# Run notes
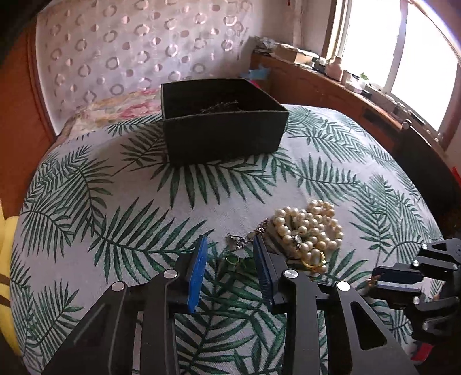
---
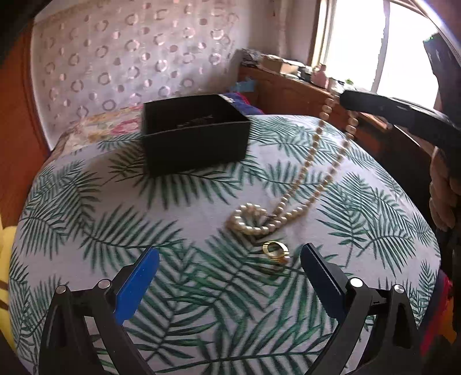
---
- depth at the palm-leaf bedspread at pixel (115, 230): 143 mm
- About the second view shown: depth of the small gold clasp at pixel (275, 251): 146 mm
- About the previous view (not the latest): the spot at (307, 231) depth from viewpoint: 132 mm
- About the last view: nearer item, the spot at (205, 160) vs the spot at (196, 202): the spot at (196, 202)
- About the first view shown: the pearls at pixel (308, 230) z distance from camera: 133 mm
